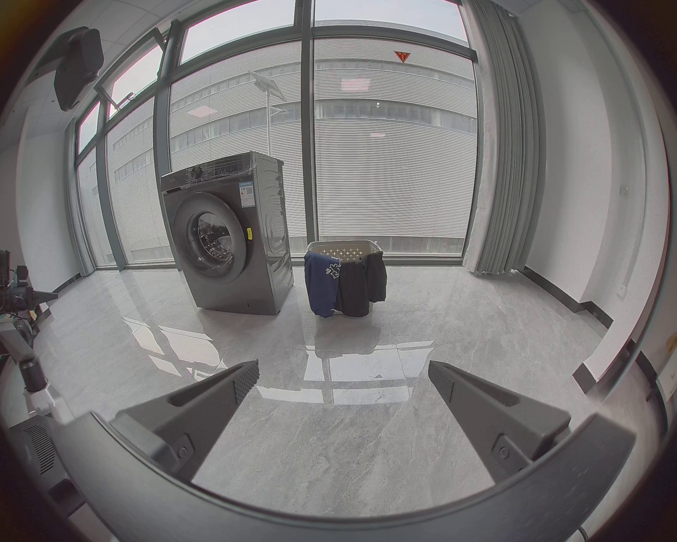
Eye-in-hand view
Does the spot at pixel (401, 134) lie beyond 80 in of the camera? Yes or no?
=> no
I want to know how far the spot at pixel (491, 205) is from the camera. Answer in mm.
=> Looks like 1135 mm.
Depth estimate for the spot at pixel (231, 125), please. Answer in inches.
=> It's roughly 44.9 in from the lens.
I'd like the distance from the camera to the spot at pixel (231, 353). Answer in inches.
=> I'd estimate 29.1 in.
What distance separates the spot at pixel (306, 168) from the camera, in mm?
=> 1211 mm.
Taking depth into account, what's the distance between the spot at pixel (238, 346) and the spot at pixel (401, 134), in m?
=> Best guess: 1.808 m.
